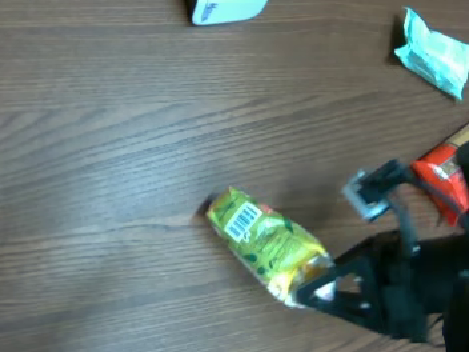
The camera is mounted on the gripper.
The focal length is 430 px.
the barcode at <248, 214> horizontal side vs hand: right
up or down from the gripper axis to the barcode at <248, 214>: down
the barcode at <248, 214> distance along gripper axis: 0.268m
